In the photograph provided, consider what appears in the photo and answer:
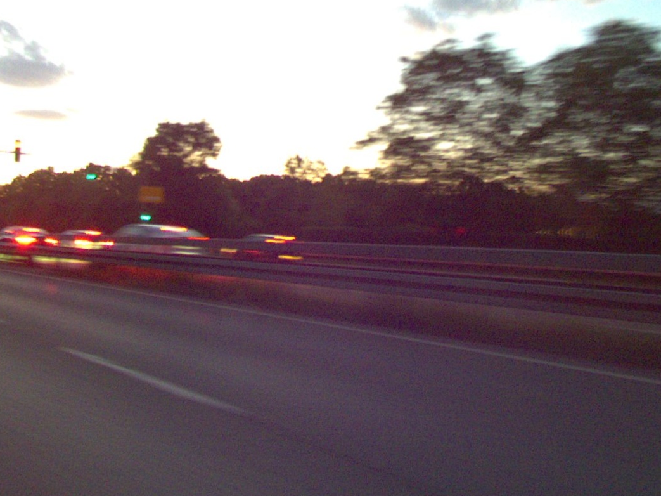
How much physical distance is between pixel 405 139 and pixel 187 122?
28.5 m

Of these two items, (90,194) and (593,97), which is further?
(90,194)

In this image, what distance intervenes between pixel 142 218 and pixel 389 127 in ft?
100

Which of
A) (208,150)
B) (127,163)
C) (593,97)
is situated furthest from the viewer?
(127,163)

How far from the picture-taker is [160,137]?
5534 cm

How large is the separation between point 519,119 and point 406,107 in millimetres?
6016

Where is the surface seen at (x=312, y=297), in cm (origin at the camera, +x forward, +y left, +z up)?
(1217, 37, -93)

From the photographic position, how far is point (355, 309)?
36.2 feet

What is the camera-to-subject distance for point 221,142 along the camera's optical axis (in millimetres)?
56441

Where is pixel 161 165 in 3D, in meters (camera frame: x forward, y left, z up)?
(50.30, 13.75, 6.52)

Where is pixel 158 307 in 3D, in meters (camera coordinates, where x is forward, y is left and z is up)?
(11.11, 3.06, -1.03)

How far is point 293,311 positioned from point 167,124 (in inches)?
1822

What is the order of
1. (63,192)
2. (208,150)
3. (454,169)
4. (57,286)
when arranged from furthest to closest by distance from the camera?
(63,192), (208,150), (454,169), (57,286)

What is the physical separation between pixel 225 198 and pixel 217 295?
4543cm

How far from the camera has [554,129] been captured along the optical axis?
108 ft

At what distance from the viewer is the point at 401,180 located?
110ft

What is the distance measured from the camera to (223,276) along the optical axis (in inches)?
497

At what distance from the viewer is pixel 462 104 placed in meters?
34.3

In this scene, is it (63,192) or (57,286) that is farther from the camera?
(63,192)

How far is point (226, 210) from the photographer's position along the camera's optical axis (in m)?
57.3

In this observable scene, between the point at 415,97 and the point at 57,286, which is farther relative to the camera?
the point at 415,97

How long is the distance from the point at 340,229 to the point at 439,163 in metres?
15.5

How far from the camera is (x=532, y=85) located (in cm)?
3738
